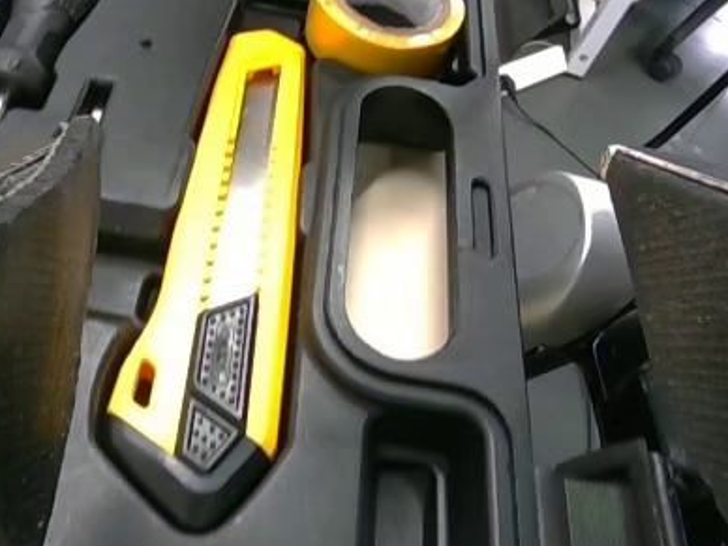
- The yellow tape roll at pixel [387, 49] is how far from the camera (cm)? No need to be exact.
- 21 centimetres.
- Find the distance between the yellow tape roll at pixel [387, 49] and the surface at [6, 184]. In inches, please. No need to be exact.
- 6 inches.
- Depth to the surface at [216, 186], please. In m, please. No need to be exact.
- 0.18 metres.
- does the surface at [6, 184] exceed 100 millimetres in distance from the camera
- No.
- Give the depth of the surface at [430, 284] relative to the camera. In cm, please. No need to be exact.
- 18 centimetres.
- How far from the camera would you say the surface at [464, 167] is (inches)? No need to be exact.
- 8 inches.
